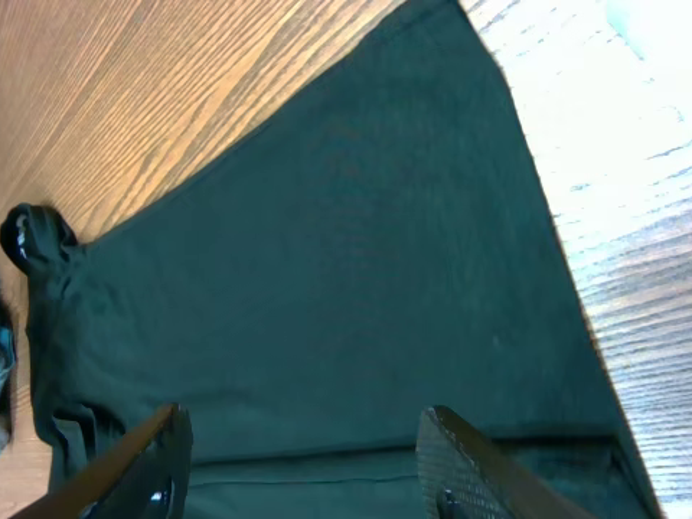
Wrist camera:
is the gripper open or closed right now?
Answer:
the gripper is open, with a wide gap between its fingers.
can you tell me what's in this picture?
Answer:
a dark green piece of fabric is spread out on a wood-grain surface, with two dark gripper fingers at the bottom edge.
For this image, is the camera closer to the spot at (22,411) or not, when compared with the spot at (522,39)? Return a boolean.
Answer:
false
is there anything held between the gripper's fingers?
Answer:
no, it doesn't look like the gripper is holding anything.
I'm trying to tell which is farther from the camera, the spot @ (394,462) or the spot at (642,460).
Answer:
the spot @ (394,462)
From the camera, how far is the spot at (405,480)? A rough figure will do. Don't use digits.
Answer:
two hundred seventy-four millimetres
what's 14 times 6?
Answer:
it's 84
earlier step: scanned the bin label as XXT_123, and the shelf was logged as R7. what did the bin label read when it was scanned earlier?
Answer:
the bin label read XXT_123.
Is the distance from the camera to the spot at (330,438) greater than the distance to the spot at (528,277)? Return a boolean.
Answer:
true
